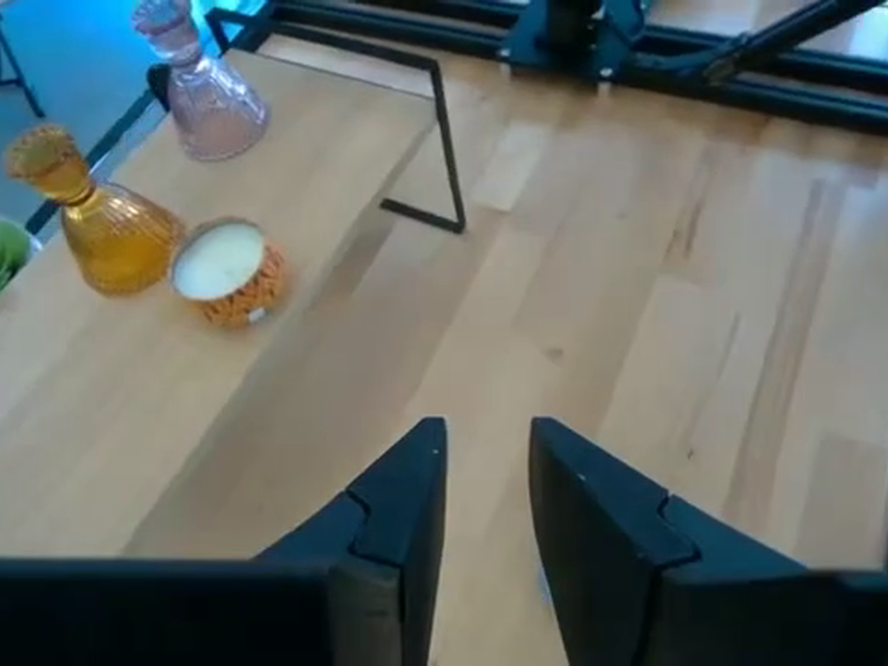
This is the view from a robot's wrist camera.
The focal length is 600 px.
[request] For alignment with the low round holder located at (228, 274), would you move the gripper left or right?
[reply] The low round holder? left.
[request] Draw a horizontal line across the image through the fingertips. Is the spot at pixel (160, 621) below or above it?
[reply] The spot at pixel (160, 621) appears below the fingertips in the image.
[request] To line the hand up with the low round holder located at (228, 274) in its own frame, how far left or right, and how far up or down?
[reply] Go 12.2 centimeters to the left and 2.4 centimeters down.
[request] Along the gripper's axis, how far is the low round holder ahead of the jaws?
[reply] That'd be 22.5 centimeters.
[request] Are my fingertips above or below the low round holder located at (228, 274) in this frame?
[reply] In the frame, the fingertips are below the low round holder located at (228, 274).
